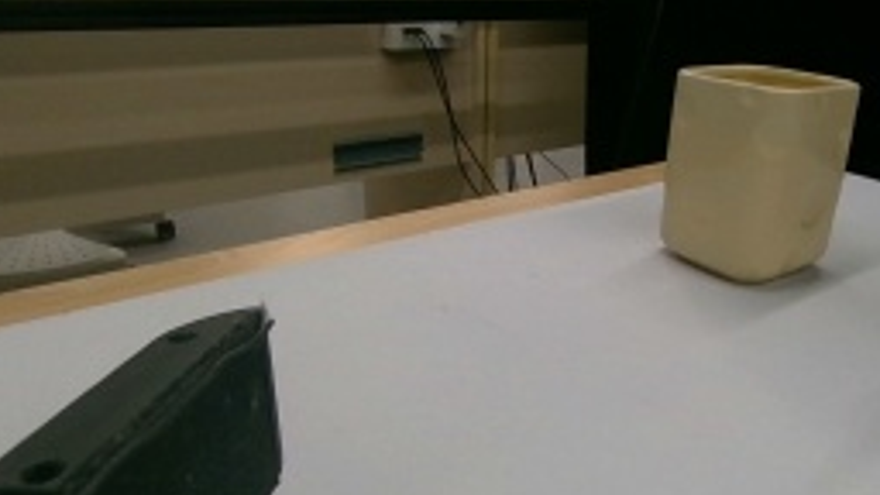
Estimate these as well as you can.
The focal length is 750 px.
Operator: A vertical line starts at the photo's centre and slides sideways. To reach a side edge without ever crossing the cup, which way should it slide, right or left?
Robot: Left
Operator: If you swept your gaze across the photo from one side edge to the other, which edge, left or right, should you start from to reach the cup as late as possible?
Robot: Left
